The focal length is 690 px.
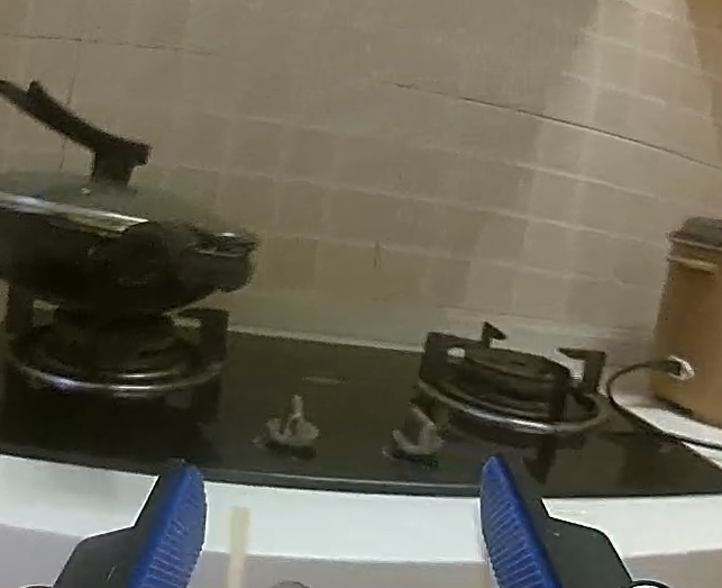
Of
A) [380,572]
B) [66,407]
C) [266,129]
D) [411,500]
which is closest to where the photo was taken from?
[380,572]

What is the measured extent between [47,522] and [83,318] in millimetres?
287

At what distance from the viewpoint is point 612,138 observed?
3.311ft

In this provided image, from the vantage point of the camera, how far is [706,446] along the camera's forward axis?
2.189 ft

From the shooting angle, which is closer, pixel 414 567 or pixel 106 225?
pixel 414 567

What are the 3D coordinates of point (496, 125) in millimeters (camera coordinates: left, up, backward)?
(-197, 244, -970)

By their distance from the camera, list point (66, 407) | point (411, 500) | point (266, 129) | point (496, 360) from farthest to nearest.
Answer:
1. point (266, 129)
2. point (496, 360)
3. point (66, 407)
4. point (411, 500)

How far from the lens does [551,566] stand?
0.088 meters

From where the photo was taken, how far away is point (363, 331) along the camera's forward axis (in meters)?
0.981

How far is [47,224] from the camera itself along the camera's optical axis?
490mm

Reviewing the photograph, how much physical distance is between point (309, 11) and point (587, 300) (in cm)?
60.2

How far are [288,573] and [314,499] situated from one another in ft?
0.257

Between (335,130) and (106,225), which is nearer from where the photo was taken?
(106,225)

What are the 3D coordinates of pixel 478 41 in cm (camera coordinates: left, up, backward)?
(-17.1, 36.4, -94.2)

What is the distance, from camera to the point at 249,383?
653 mm

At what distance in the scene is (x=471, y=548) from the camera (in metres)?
0.409

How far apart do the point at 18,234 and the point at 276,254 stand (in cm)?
46.4

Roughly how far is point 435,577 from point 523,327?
0.687m

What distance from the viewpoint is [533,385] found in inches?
27.10

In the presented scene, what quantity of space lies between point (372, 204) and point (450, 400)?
36.7 cm

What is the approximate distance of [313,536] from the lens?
15.51 inches

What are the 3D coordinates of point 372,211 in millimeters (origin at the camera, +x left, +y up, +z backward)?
(-16, 114, -957)

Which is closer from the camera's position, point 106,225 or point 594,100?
point 106,225
